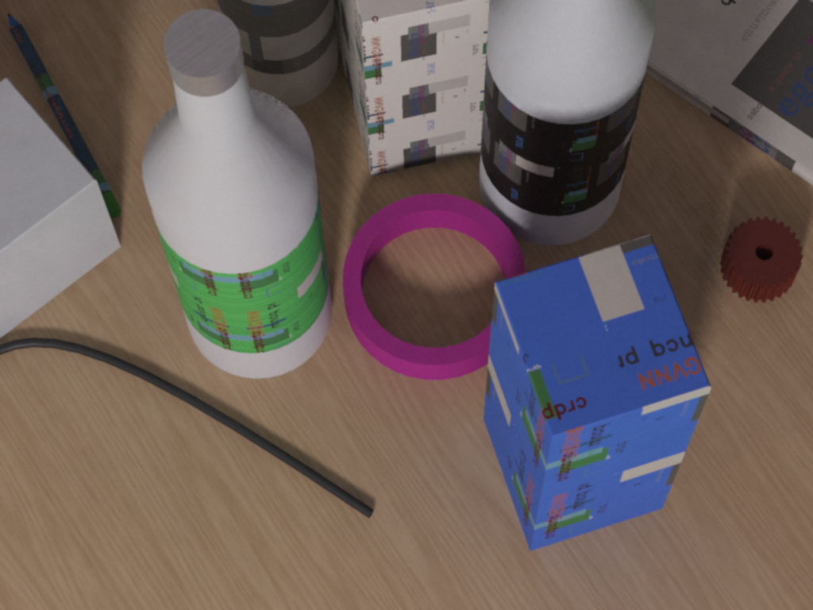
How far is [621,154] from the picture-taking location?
1044 mm

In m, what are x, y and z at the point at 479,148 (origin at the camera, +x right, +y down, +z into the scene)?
(0.039, -0.084, 1.132)

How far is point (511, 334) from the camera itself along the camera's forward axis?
89.8 centimetres

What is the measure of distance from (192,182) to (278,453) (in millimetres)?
220

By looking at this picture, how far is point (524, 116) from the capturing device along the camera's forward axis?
0.984 m

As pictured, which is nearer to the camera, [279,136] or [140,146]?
[279,136]

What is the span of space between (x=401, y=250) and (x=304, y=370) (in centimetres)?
8.3

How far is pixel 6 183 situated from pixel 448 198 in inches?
8.95

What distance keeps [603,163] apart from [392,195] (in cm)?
14.2

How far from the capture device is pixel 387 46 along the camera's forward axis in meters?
0.997

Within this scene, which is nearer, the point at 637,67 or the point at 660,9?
the point at 637,67

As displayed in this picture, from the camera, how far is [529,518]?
102.5 centimetres

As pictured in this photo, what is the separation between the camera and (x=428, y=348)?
3.521 ft

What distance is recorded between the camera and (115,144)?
1141 mm

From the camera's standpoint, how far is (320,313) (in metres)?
1.064

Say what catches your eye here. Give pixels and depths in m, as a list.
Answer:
- bottle (236, 207): 0.905 m
- gear (760, 260): 1.090 m

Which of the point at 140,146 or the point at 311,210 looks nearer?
the point at 311,210

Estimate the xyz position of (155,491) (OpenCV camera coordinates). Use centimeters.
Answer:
(-12.8, 9.5, 107.3)
